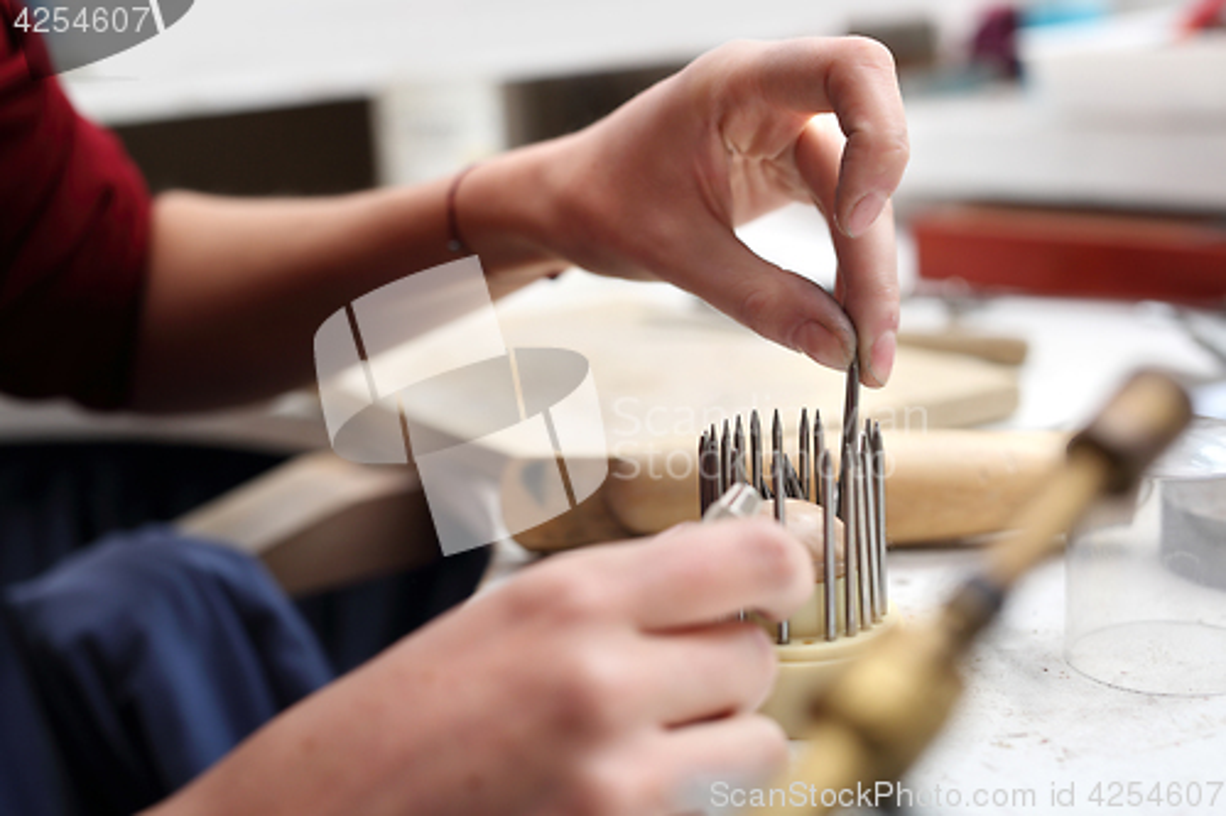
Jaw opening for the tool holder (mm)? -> 42
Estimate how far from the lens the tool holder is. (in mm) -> 363
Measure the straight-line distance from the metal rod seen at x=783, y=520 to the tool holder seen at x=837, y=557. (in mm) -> 19
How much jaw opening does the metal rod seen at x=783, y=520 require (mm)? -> 2
